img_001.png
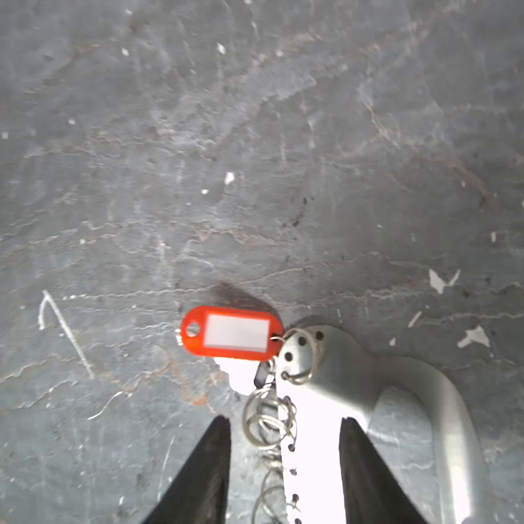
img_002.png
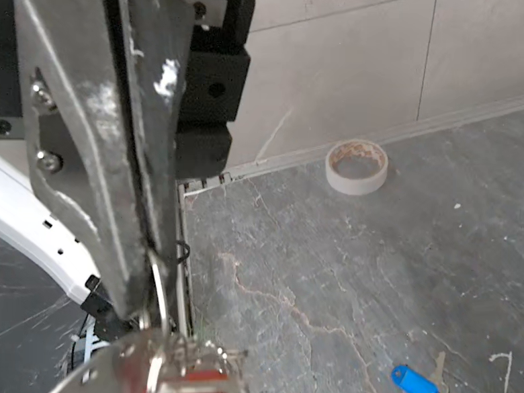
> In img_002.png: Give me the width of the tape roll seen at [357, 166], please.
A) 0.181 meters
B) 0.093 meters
B
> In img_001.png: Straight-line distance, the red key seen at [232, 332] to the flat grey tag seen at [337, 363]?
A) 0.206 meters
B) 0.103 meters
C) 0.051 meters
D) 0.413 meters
C
